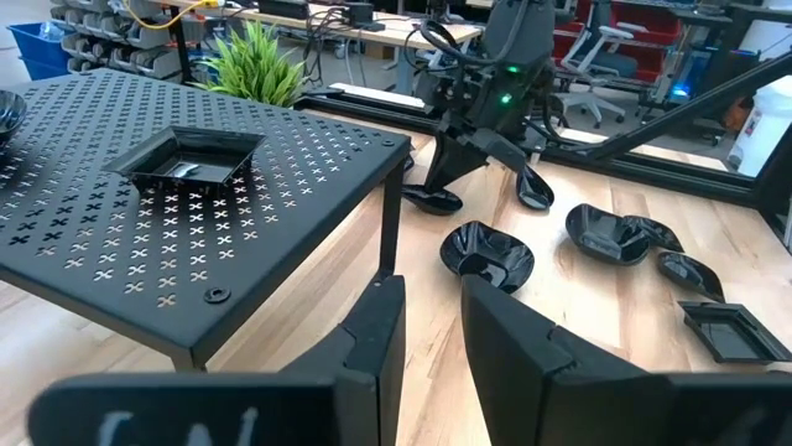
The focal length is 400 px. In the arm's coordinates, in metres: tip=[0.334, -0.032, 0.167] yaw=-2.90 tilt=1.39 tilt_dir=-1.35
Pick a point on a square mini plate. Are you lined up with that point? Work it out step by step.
Square mini plate: at (735, 336)
Spot straight below the gripper: below the picture
Error right in the picture ≈ 0.294 m
Error up in the picture ≈ 0.157 m
Picture right, in the arm's axes = (cos(yaw), sin(yaw)) = (cos(-2.90), sin(-2.90)) = (-0.971, -0.239)
Picture up, in the arm's axes = (-sin(yaw), cos(yaw)) = (0.239, -0.971)
Move = error right · picture right + error up · picture up = 0.294 · (-0.971, -0.239) + 0.157 · (0.239, -0.971) = (-0.248, -0.223) m
New position = tip + move = (0.334, -0.032) + (-0.248, -0.223) = (0.086, -0.255) m
Distance to move = √((-0.248)² + (-0.223)²) = 0.334 m
Lined up (within 0.02 m)? 0.334 ≥ 0.02, so no
